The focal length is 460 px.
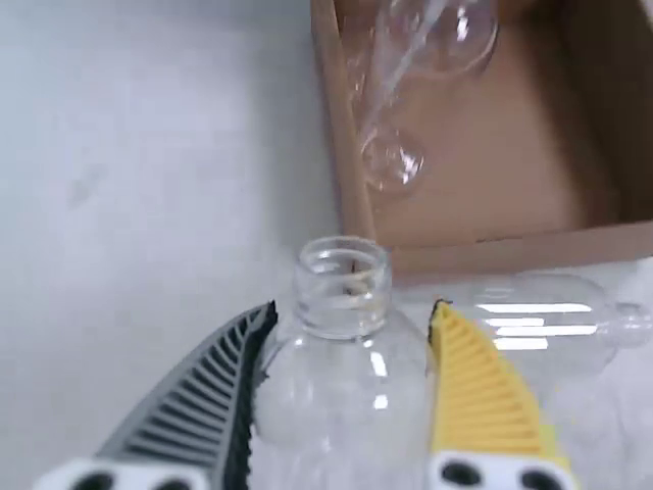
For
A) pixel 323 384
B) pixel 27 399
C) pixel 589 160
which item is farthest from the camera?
pixel 589 160

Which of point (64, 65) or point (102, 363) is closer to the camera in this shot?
point (102, 363)

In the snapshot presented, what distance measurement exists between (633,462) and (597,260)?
0.295ft

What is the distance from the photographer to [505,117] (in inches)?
10.47

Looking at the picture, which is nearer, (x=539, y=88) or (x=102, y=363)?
(x=102, y=363)

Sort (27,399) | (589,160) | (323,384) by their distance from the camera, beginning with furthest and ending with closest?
(589,160), (27,399), (323,384)

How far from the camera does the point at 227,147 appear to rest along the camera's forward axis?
0.25 meters

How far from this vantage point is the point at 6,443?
0.18 m

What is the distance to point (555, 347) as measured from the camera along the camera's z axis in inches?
8.41

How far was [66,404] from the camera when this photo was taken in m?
0.19

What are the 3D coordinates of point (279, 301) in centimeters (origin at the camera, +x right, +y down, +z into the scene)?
(-2.3, 2.6, 21.5)

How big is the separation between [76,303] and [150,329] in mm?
36

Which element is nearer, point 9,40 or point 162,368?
point 162,368

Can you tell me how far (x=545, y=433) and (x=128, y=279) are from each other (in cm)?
18.7

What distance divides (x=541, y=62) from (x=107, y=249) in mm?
269

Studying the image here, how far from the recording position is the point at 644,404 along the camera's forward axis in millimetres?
205

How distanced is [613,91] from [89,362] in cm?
28.6

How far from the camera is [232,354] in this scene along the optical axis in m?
0.10

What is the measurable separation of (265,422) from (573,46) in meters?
0.27

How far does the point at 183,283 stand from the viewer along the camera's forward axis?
0.707ft

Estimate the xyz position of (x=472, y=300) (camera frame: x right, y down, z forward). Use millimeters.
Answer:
(70, 26, 221)

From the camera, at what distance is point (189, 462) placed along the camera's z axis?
76 mm

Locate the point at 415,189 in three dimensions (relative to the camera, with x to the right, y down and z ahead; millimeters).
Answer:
(47, -30, 242)
